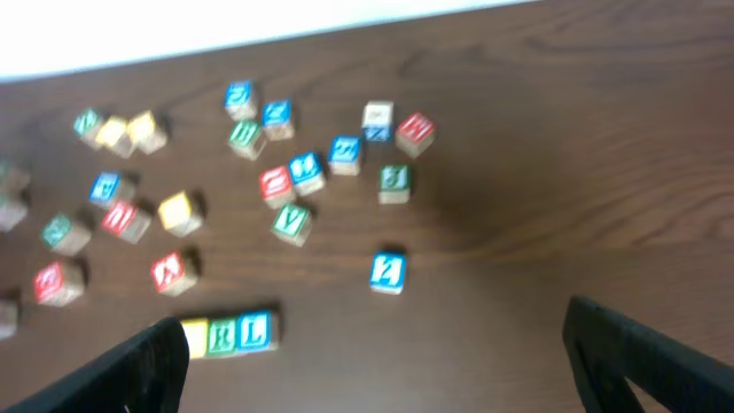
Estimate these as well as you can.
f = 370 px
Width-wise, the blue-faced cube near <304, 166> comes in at 0.035 m.
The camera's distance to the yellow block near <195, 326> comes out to 0.353 m.
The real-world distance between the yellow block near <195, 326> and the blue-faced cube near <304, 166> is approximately 0.192 m.
